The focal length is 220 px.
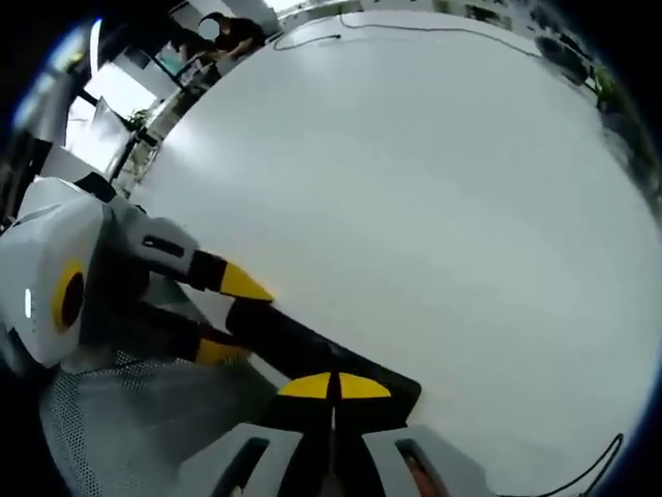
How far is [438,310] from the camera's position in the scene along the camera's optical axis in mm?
123

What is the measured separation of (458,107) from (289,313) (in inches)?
10.23

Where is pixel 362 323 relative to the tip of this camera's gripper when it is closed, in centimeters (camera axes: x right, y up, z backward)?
(0.9, 2.0, -0.9)

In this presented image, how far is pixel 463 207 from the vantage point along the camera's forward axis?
0.132 meters

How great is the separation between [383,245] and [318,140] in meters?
0.135

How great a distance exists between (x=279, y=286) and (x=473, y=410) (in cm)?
16.7

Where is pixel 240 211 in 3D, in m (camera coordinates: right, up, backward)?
(-0.092, 0.057, -0.204)

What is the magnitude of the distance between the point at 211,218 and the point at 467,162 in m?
0.263

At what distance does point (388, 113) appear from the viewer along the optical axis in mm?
178

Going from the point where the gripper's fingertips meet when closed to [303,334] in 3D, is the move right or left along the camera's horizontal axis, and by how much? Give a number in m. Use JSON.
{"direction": "left", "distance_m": 0.030}

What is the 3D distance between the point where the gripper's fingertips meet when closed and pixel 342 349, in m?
0.007

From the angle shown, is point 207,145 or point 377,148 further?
point 207,145

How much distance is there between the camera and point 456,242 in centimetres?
12.9

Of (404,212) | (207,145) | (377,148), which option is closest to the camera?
(404,212)

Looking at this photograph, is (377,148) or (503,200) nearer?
(503,200)

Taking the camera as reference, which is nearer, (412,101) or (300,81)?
(412,101)

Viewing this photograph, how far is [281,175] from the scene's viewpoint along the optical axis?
198 millimetres

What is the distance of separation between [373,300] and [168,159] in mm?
560

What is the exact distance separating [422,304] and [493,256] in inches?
2.41

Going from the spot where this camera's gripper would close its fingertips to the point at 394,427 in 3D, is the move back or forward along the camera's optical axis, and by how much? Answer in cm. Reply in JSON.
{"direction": "back", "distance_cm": 7.0}

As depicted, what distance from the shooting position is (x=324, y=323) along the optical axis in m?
0.145

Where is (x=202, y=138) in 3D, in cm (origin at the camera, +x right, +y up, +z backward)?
(-25.4, 25.5, -31.8)

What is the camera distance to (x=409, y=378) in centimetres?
11.7

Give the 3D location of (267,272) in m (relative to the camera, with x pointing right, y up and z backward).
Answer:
(-0.052, -0.004, -0.172)

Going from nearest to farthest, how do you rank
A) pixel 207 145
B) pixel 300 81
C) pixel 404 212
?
pixel 404 212, pixel 300 81, pixel 207 145

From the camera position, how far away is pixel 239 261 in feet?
0.611

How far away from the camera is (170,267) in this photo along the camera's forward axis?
9.9 cm
